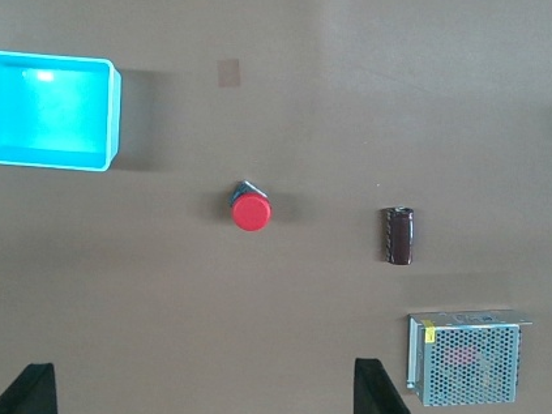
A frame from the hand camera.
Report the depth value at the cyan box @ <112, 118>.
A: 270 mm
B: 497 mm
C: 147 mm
B
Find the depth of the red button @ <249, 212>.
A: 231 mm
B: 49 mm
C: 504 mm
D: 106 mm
C
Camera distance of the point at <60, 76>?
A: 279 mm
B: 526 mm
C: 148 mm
B
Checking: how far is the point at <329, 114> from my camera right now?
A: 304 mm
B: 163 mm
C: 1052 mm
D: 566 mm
D
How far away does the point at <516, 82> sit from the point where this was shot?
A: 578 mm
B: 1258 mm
A
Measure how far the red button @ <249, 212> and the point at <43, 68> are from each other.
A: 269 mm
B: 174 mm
A
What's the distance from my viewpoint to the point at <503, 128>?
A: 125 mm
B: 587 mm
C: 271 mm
B
